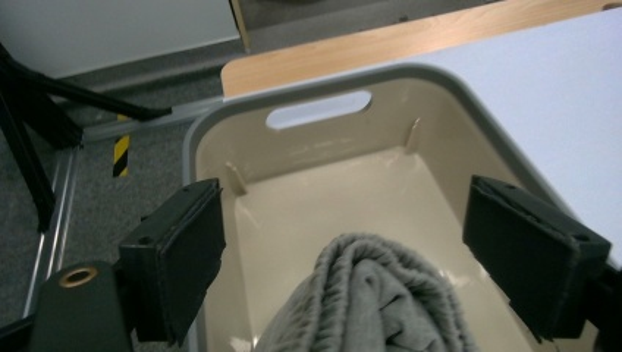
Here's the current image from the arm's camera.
Who is nearer to the camera, the cloth located at x=374, y=292 or the spot at x=84, y=209? The cloth located at x=374, y=292 is closer to the camera.
depth from camera for the spot at x=90, y=248
A rough figure will do. It's 101 cm away.
Quick sanity check: the spot at x=38, y=90 more than 200 cm out from the camera? (Y/N) N
Which has the larger depth value, the spot at x=44, y=60 or the spot at x=461, y=106? I think the spot at x=44, y=60.
